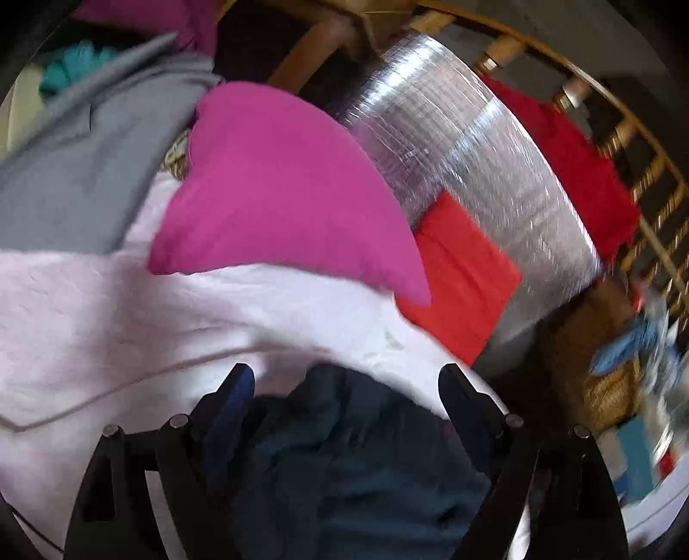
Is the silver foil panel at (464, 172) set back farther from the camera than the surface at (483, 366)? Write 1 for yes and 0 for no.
0
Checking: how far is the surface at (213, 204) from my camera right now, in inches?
The depth is 7.7 inches.
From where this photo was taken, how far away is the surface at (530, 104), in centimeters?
Its depth is about 48.5 centimeters.
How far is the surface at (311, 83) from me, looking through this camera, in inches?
The camera is 19.8 inches from the surface at (311, 83).
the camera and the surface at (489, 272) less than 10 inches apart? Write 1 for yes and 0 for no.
0
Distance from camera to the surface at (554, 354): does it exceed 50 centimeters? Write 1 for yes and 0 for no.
1
